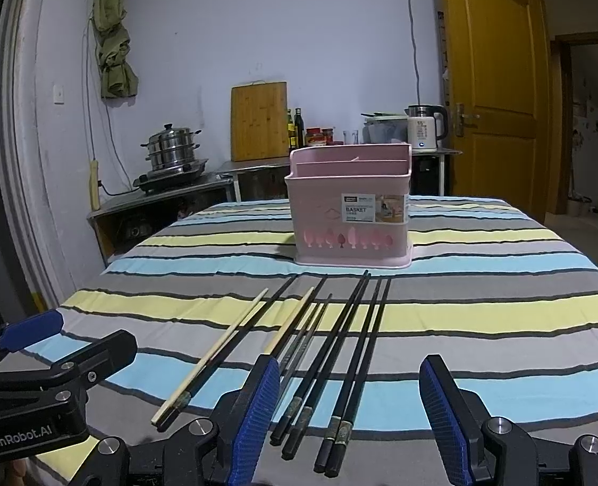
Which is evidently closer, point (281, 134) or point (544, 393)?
point (544, 393)

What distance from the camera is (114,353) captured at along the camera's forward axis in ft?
0.46

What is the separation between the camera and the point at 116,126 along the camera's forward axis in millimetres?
1650

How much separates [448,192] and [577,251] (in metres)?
1.44

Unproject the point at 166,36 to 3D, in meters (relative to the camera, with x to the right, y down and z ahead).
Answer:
(-0.821, -1.224, 1.542)

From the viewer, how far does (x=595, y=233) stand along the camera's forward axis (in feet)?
6.89

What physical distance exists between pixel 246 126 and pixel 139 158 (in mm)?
667

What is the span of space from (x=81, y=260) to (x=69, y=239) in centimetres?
12.2

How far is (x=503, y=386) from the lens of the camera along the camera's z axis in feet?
0.58

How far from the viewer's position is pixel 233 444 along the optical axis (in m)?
0.07

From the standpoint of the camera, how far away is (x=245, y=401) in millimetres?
87

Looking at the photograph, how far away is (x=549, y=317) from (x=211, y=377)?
0.30 m

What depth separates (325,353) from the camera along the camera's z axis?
9.72 inches

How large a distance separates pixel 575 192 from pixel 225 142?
354.8cm

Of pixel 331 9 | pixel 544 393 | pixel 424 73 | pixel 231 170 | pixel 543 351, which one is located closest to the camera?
pixel 544 393

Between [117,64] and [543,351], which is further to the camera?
[117,64]

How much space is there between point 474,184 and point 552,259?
153.0 cm

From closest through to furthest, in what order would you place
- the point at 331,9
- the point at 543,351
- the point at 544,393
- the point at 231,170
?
the point at 544,393
the point at 543,351
the point at 231,170
the point at 331,9

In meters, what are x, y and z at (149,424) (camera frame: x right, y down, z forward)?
(-0.114, 0.125, 0.193)

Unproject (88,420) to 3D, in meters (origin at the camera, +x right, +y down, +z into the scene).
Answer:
(-0.177, 0.132, 0.194)

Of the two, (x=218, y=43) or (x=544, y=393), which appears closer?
(x=544, y=393)

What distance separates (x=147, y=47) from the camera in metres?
1.54

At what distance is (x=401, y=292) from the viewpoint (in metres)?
0.32
